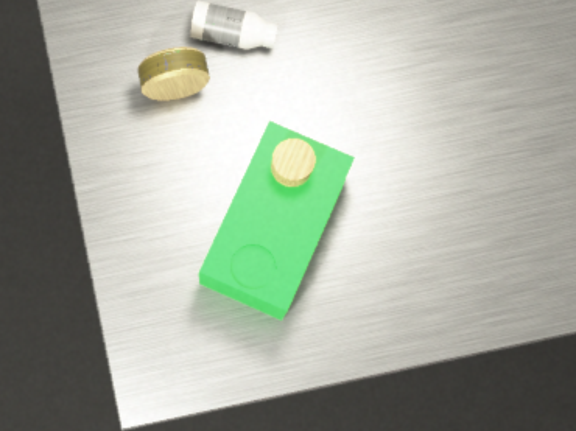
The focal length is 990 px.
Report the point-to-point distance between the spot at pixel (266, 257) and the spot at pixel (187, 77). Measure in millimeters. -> 238 mm
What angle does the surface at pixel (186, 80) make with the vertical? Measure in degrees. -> 2°
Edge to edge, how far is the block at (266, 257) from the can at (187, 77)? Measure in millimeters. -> 94 mm
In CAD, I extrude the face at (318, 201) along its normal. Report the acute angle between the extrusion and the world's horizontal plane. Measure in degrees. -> 90°
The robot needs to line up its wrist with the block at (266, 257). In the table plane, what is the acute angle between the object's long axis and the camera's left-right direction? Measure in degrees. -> 67°
